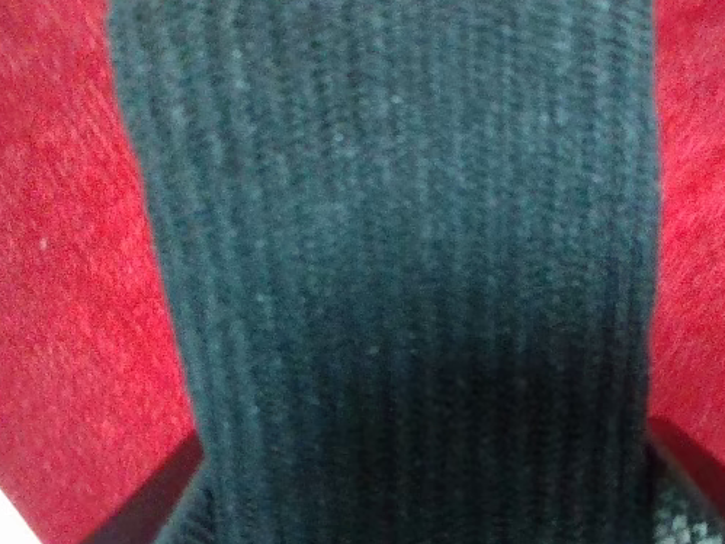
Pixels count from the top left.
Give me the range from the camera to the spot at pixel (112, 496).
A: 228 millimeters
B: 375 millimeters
A
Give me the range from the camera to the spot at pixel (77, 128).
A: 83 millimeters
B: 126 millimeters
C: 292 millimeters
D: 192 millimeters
D
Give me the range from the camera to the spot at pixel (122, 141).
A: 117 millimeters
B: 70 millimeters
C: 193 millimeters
C
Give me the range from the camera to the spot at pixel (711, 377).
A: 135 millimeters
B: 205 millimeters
B
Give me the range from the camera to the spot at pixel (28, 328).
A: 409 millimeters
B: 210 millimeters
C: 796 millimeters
B
